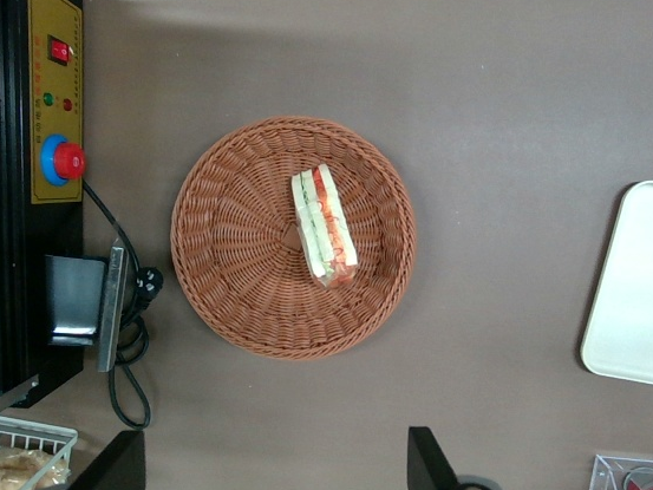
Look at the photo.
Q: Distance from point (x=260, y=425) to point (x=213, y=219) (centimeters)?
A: ~29.1 cm
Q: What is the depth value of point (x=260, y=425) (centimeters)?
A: It's about 63.1 cm away.
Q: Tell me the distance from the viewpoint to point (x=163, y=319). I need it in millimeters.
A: The camera is 618 mm from point (x=163, y=319).
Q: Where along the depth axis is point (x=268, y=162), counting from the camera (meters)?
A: About 0.573 m.
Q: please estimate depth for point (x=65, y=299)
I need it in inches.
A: 21.0 in from the camera.
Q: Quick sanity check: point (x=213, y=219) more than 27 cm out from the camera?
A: Yes.
